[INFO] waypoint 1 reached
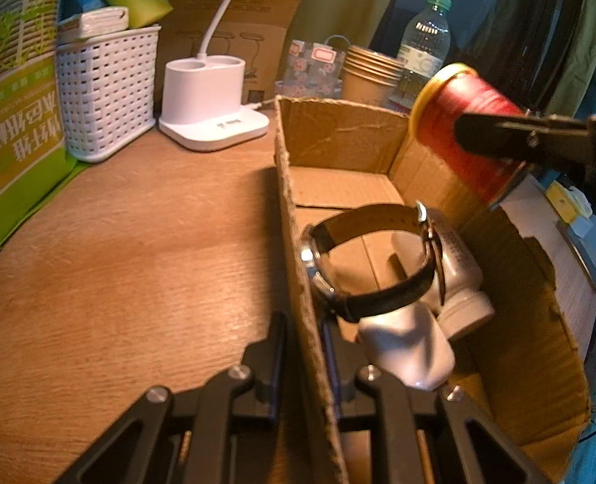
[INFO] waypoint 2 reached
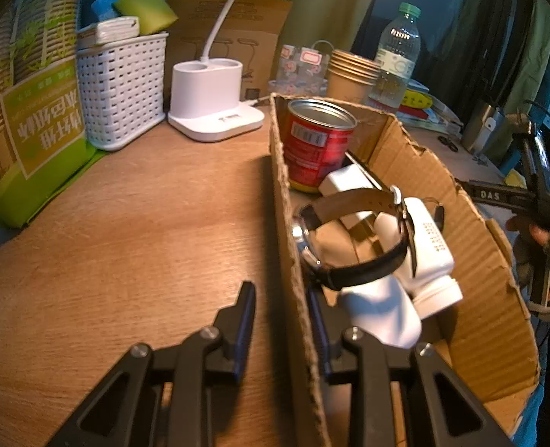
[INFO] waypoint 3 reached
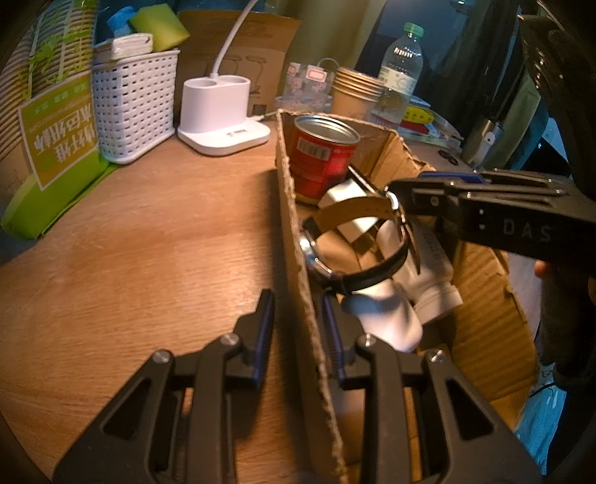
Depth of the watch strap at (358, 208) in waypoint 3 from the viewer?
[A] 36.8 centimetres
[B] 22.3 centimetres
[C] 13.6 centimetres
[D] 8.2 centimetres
C
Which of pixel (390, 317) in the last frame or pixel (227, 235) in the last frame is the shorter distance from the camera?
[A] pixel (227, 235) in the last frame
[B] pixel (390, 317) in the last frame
B
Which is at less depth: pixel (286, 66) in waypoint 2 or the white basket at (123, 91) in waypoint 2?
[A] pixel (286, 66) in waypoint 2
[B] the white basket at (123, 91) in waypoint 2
B
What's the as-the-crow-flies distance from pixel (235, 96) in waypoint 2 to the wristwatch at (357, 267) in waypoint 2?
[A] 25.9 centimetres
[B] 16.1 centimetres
A
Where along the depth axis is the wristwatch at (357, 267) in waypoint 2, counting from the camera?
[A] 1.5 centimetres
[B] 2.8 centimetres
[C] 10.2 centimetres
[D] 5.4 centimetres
C
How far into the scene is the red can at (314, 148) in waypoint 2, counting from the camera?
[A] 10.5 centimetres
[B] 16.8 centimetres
B
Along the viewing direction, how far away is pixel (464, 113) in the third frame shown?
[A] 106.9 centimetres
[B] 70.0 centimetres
B
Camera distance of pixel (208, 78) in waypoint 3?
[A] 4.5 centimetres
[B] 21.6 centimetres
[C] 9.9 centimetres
B
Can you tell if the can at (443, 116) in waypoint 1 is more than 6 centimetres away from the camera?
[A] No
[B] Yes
B
